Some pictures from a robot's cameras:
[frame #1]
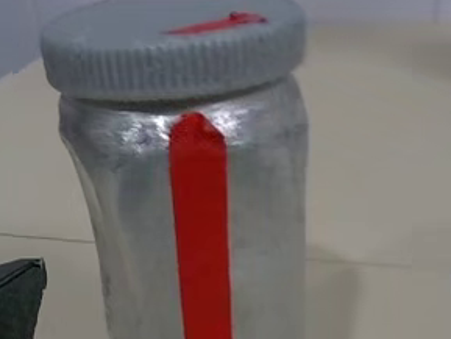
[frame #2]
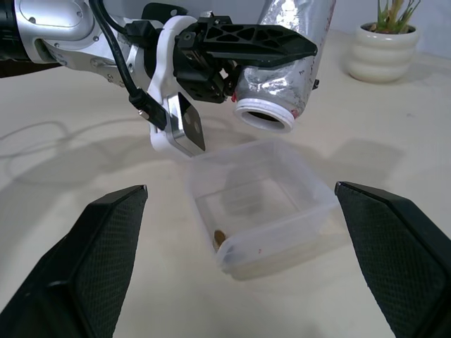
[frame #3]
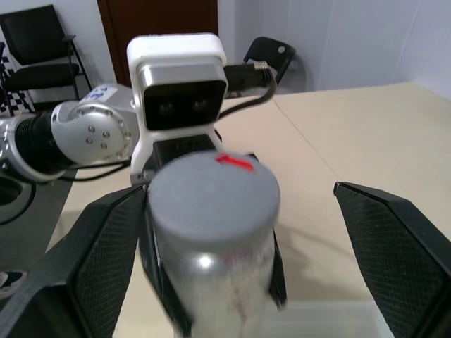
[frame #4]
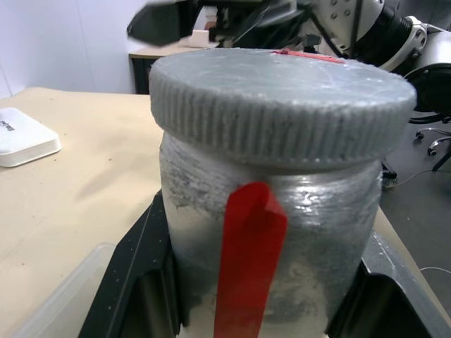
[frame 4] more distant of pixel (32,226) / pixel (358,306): pixel (32,226)
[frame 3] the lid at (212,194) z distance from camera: 93 millimeters
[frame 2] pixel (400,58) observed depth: 426 millimeters
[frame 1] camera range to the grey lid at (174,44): 104 millimeters
